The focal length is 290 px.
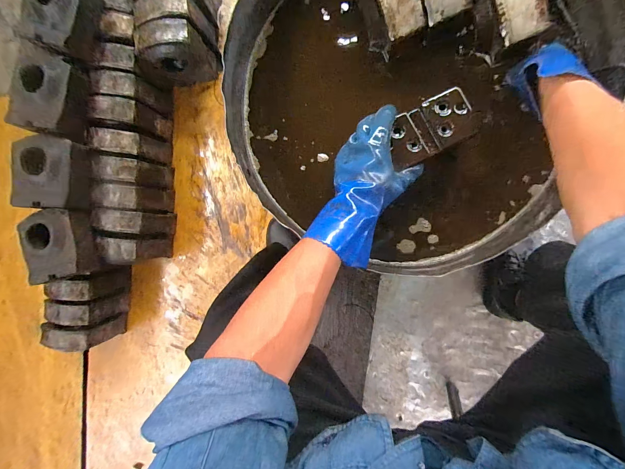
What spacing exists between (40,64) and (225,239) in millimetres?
627

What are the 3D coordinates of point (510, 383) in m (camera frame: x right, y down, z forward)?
(0.318, 0.238, 0.450)

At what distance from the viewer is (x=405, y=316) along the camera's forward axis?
804 mm

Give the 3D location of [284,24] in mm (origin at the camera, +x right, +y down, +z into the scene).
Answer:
(-51, -393, 538)

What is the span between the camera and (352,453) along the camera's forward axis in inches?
10.04

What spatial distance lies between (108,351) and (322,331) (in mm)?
800

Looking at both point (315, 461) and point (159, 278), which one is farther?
point (159, 278)

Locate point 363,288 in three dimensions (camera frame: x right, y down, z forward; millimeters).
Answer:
(149, 158, 826)

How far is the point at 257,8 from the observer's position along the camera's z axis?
49.1 centimetres

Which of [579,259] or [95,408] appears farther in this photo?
[95,408]

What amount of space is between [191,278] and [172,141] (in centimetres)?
45.5

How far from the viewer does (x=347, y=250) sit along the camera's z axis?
37.3cm

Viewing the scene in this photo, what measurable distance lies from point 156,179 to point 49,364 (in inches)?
34.11

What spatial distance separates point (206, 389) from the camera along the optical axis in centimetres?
23.9

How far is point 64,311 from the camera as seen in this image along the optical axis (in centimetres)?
84.0

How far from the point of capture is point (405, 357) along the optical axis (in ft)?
2.67

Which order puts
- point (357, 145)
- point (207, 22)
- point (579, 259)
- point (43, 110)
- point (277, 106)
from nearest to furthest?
1. point (579, 259)
2. point (357, 145)
3. point (277, 106)
4. point (43, 110)
5. point (207, 22)

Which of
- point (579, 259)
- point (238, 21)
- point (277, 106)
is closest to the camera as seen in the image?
point (579, 259)

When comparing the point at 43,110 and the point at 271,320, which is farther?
the point at 43,110

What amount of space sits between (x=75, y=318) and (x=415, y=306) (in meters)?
1.00

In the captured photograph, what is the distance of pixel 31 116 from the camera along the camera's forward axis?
71.4cm

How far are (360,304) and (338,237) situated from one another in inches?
20.80

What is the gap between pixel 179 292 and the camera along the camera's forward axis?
3.246ft
